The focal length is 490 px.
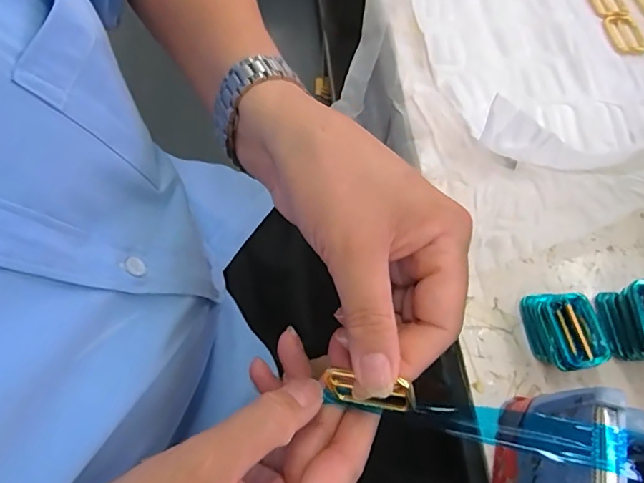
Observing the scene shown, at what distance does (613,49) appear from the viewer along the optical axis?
43.2 cm

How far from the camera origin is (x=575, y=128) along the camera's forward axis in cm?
39.4

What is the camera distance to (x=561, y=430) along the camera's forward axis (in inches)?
8.73

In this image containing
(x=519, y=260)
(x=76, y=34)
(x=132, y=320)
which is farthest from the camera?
(x=519, y=260)

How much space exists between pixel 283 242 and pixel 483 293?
173 millimetres

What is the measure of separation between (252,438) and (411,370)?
3.03 inches

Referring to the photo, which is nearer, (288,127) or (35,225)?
(35,225)

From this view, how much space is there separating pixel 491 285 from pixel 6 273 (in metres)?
0.28

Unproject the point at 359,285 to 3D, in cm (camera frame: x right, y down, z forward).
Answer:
(1.7, 2.0, 21.6)

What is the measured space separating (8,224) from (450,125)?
30.9 cm

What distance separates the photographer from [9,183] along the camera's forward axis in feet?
0.64

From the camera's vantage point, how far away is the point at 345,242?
0.21 meters

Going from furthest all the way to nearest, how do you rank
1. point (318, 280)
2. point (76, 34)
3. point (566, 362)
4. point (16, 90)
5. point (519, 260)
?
1. point (318, 280)
2. point (519, 260)
3. point (566, 362)
4. point (76, 34)
5. point (16, 90)

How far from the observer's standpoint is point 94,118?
0.23 m

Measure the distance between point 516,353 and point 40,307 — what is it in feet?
0.89

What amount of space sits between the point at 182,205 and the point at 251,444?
153mm

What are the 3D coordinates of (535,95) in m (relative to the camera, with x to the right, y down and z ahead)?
(0.177, -0.121, 0.399)

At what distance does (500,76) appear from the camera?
0.41 m

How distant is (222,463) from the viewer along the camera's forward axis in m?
0.20

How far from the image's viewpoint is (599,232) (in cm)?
35.1

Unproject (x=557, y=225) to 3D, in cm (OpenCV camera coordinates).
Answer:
(16.4, -1.1, 33.5)

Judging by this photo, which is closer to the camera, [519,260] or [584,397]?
[584,397]

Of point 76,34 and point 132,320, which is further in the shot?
point 132,320
